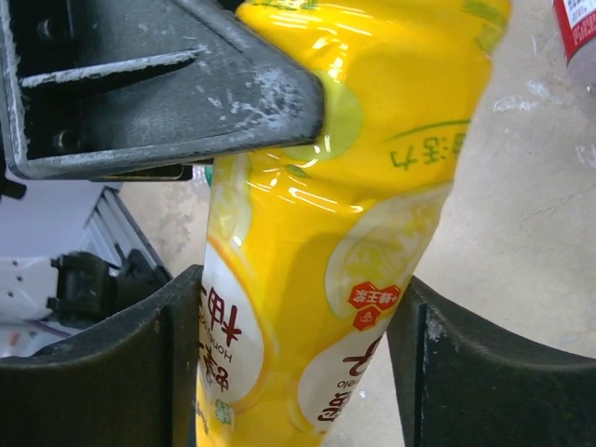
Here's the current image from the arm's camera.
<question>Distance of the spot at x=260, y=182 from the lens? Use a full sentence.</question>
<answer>Looking through the camera, the spot at x=260, y=182 is about 93 millimetres away.</answer>
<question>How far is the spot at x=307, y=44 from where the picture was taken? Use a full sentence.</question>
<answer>The distance from the camera to the spot at x=307, y=44 is 83 millimetres.</answer>
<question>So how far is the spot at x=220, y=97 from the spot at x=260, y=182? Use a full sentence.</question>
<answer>Measured in 3D, the distance from the spot at x=220, y=97 to the spot at x=260, y=182 is 21 millimetres.</answer>
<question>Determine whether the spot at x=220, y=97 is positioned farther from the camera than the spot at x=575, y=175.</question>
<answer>No</answer>
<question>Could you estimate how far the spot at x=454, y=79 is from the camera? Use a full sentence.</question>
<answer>The picture puts the spot at x=454, y=79 at a depth of 84 millimetres.</answer>
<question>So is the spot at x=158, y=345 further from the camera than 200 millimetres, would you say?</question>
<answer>No</answer>
